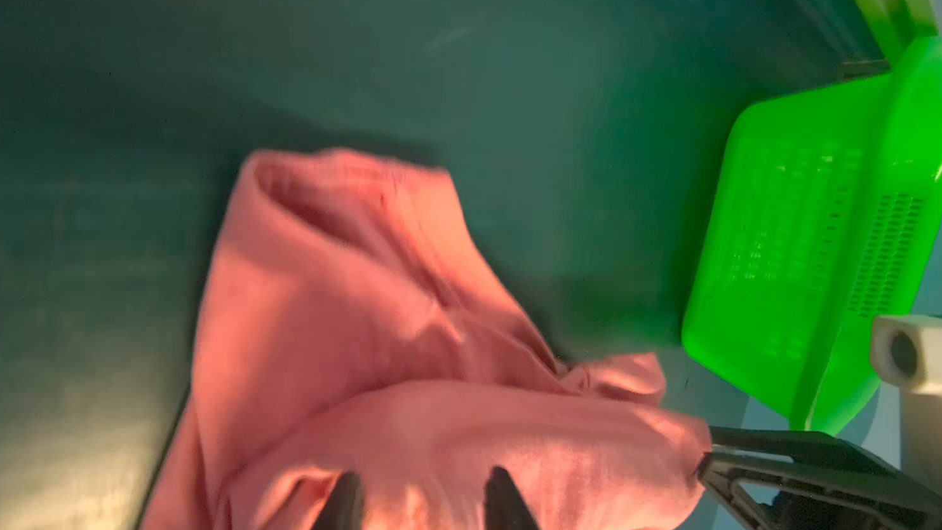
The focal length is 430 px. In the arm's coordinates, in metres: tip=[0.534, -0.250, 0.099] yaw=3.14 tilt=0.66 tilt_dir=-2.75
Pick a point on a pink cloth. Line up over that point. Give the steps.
Pink cloth: at (381, 318)
Where the gripper would land: (307, 337)
Gap right in the image ≈ 0.028 m
Gap up in the image ≈ 0.000 m
Image right, in the arm's axes = (cos(yaw), sin(yaw)) = (cos(3.14), sin(3.14)) = (-1.000, 0.002)
Image up, in the arm's axes = (-sin(yaw), cos(yaw)) = (-0.002, -1.000)
Move = gap right × image right + gap up × image up = 0.028 × (-1.000, 0.002) + 0.000 × (-0.002, -1.000) = (-0.028, 0.000) m
Target = tip + move = (0.534, -0.250) + (-0.028, 0.000) = (0.506, -0.250) m
Distance to move = √((-0.028)² + 0.000²) = 0.028 m
Lined up already (within 0.02 m)? 0.028 ≥ 0.02, so no
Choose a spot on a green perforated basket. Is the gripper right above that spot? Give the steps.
Green perforated basket: at (812, 232)
Where the gripper would land: (307, 337)
Gap right in the image ≈ 0.294 m
Gap up in the image ≈ 0.004 m
Image right, in the arm's axes = (cos(yaw), sin(yaw)) = (cos(3.14), sin(3.14)) = (-1.000, 0.002)
Image up, in the arm's axes = (-sin(yaw), cos(yaw)) = (-0.002, -1.000)
Move = gap right × image right + gap up × image up = 0.294 × (-1.000, 0.002) + 0.004 × (-0.002, -1.000) = (-0.294, -0.003) m
Target = tip + move = (0.534, -0.250) + (-0.294, -0.003) = (0.240, -0.253) m
Distance to move = √((-0.294)² + (-0.003)²) = 0.294 m
Lined up (within 0.02 m)? 0.294 ≥ 0.02, so no
